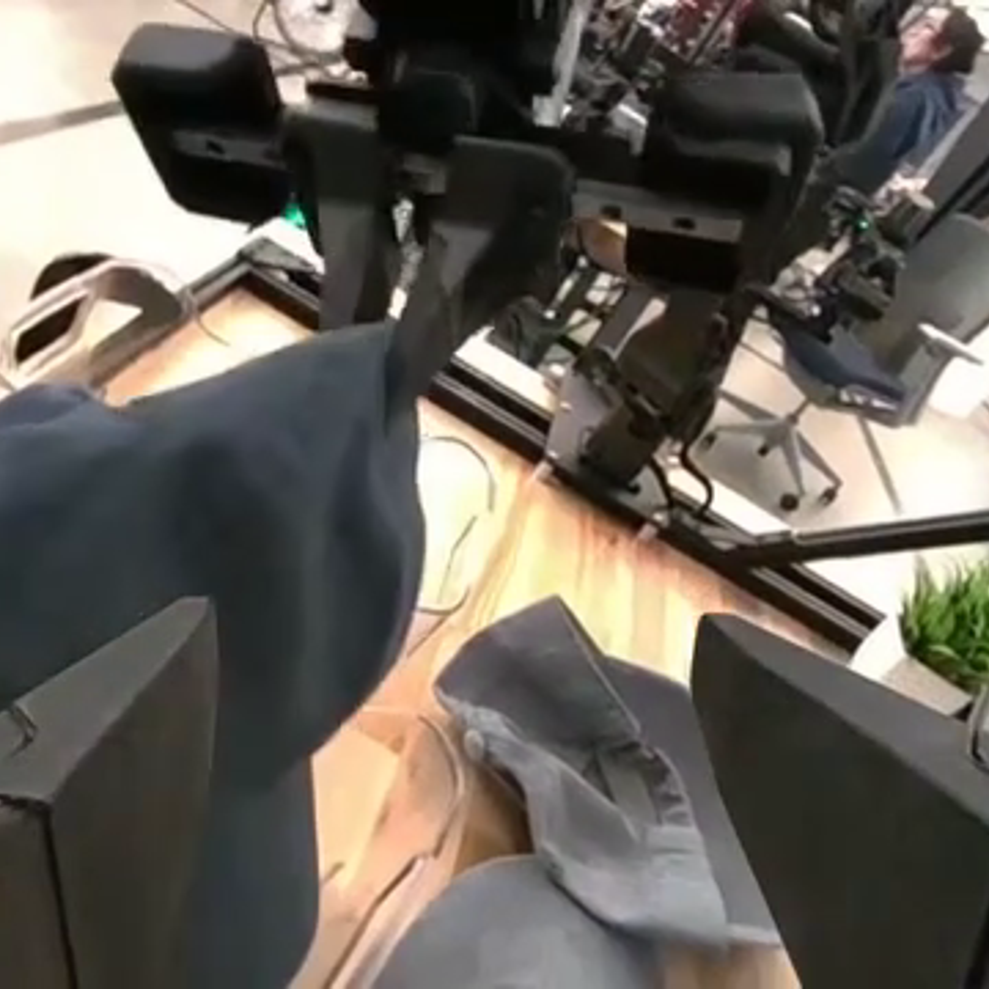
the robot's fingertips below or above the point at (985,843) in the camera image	above
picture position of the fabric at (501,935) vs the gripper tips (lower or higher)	lower
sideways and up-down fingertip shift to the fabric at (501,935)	right: 27 mm and down: 250 mm
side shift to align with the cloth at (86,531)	left: 76 mm
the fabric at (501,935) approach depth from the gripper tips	199 mm
